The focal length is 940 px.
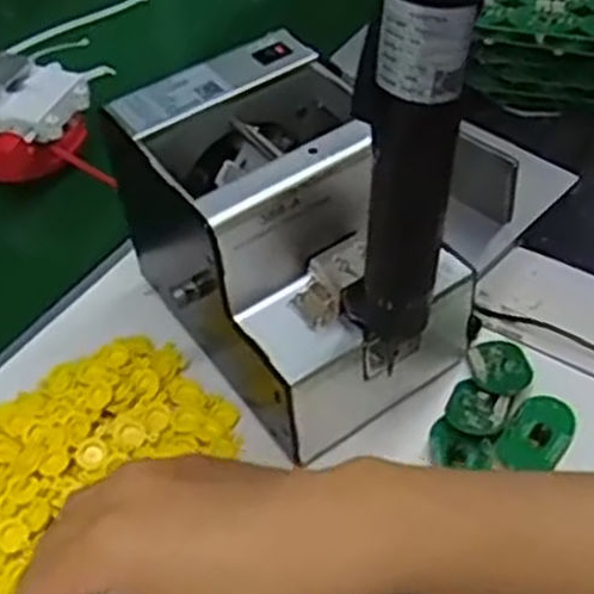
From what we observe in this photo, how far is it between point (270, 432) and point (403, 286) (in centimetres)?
13.7

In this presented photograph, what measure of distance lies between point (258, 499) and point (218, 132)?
0.23 meters

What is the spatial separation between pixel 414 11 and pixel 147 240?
298 millimetres

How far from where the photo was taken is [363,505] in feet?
1.23

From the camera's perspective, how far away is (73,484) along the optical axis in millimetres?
508

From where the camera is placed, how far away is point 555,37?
670 mm

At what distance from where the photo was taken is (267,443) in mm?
531

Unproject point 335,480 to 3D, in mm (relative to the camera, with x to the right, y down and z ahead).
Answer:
(16, 74, 386)

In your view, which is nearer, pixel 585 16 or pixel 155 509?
pixel 155 509

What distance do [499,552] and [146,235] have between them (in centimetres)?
31.0

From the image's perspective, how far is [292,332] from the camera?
486 millimetres

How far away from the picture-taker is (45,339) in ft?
1.98

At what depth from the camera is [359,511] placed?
1.224 feet

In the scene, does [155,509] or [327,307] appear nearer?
[155,509]

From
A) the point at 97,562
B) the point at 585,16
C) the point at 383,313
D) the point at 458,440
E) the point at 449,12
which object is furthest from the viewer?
the point at 585,16

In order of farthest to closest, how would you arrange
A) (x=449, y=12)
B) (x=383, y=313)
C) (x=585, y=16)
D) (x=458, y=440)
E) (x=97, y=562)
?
(x=585, y=16), (x=458, y=440), (x=383, y=313), (x=97, y=562), (x=449, y=12)

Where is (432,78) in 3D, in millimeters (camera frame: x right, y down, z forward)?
(52, -85, 355)

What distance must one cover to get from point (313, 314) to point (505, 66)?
317 mm

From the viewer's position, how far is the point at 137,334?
59.7cm

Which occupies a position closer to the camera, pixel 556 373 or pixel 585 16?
pixel 556 373

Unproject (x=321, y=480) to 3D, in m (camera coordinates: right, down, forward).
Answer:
(0.010, 0.073, 0.386)

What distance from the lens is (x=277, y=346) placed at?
48.4 cm

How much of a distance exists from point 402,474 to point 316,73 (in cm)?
24.9
